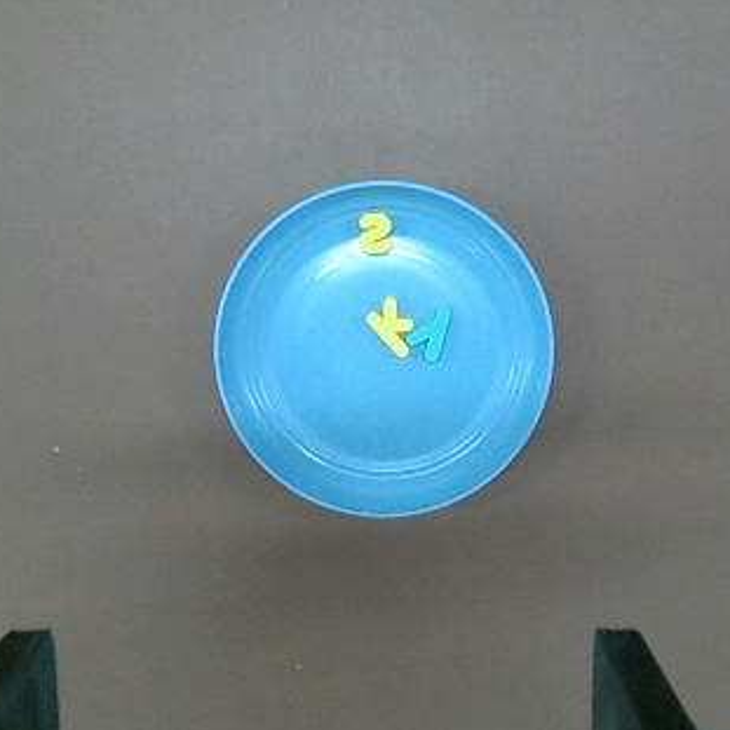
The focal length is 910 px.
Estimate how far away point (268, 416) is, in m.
0.542
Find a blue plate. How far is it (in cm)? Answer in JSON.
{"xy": [386, 336], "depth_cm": 54.4}
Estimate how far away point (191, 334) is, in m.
0.553
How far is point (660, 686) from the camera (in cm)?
12.8
